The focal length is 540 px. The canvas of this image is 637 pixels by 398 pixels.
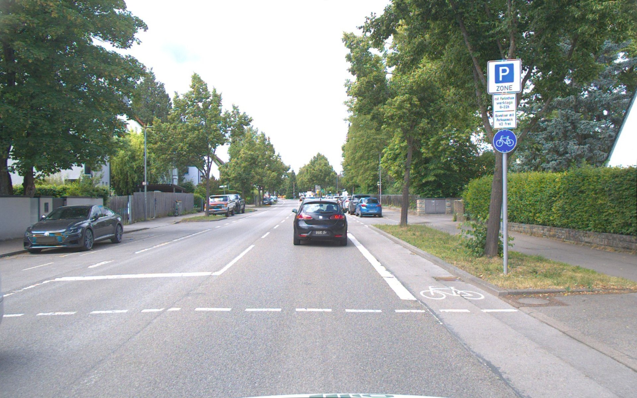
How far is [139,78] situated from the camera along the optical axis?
81.6 ft

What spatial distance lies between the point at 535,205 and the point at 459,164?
22099mm

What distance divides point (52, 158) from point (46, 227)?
4908mm

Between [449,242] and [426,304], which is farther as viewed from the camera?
[449,242]

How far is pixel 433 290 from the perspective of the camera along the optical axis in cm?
900

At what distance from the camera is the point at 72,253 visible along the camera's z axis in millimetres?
16096

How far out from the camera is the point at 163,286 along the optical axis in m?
9.22

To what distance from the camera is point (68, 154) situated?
20341 millimetres

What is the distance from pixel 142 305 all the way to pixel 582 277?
7192 mm

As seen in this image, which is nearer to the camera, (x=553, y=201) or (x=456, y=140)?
(x=553, y=201)

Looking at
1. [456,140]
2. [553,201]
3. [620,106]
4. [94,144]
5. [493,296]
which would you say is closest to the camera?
[493,296]

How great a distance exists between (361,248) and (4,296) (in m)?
11.9

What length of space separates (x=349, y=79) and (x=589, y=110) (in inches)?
623

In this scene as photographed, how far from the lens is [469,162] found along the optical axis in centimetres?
4158

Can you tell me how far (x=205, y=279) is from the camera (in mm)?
10003

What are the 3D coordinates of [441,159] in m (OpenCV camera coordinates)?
(8.74, -2.62, 39.85)

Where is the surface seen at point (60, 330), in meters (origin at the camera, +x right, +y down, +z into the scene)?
(-3.09, 1.51, 6.28)

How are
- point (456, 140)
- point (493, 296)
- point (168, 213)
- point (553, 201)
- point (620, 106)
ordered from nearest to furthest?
1. point (493, 296)
2. point (553, 201)
3. point (620, 106)
4. point (456, 140)
5. point (168, 213)

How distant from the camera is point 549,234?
17814mm

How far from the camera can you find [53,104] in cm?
1963

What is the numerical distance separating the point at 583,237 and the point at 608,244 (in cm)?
134

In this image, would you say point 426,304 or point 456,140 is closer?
point 426,304

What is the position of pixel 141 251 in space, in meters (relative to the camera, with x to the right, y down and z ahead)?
(-5.48, 1.60, 16.11)
